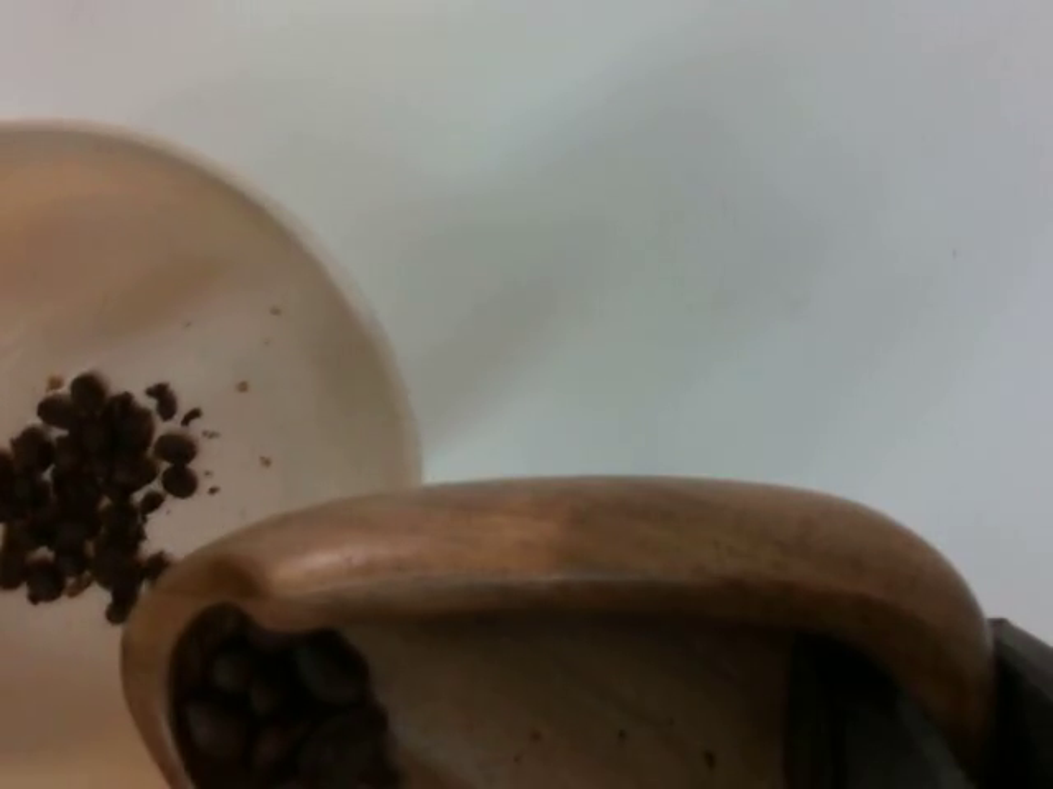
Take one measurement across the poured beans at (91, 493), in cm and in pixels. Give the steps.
Real span ~ 6.0 cm
Edge pixels: (66, 595), (118, 391)
Span in the image = sqrt((118 - 66)**2 + (595 - 391)**2) = 211 px
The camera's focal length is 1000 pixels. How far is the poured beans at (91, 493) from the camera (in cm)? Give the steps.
Depth = focal length * real span / span in the image = 1000 * 6.0 / 211 = 28.4 cm
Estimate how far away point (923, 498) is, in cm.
36.4
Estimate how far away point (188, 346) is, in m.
0.309
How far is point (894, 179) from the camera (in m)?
0.367
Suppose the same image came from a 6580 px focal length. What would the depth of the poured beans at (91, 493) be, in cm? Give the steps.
Depth = focal length * real span / span in the image = 6580 * 6.0 / 211 = 187.1 cm
